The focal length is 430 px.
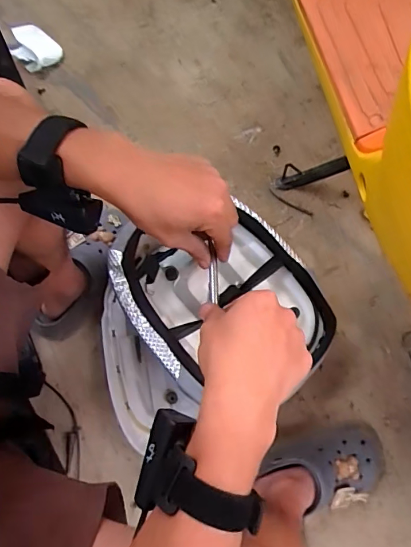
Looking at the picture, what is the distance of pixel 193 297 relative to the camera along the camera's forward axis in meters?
0.714

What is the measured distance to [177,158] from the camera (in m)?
0.361

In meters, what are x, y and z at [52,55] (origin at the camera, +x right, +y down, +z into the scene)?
(-0.326, -0.465, 0.898)

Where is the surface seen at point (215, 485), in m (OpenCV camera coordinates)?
(0.006, 0.131, 0.267)

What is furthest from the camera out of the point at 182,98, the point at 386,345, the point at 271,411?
the point at 182,98

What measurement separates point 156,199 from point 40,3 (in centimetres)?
89.1

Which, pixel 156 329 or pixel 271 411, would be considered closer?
pixel 271 411

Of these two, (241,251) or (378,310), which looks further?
(378,310)

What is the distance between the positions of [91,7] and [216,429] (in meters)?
1.008

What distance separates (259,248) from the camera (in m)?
0.710

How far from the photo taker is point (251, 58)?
3.241 feet

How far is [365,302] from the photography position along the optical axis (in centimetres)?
82.9

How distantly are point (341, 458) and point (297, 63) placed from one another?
32.20 inches

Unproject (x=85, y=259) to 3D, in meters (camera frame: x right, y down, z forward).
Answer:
(-0.211, -0.024, 0.749)

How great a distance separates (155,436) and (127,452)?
1.477 feet

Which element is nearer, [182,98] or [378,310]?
[378,310]

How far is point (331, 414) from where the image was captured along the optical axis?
2.554 ft

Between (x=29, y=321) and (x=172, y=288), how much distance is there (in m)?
0.246

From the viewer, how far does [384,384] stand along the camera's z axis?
2.620 feet

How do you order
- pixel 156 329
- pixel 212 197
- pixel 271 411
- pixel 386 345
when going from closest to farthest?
pixel 271 411
pixel 212 197
pixel 156 329
pixel 386 345

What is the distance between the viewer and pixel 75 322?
0.779 metres

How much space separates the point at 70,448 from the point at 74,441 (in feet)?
0.040

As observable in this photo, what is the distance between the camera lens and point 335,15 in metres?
0.751
